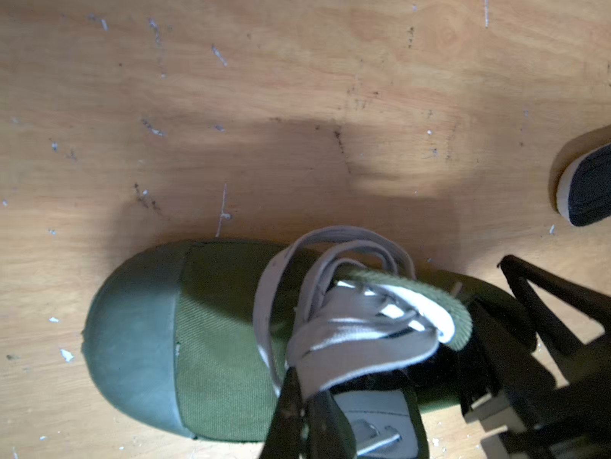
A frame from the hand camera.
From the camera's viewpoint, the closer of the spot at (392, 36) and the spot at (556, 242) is the spot at (392, 36).
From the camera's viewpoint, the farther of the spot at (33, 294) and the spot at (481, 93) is the spot at (481, 93).
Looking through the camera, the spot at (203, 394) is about 0.123 m away.
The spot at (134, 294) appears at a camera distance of 0.116 m.
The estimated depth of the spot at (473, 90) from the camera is 0.190 m.
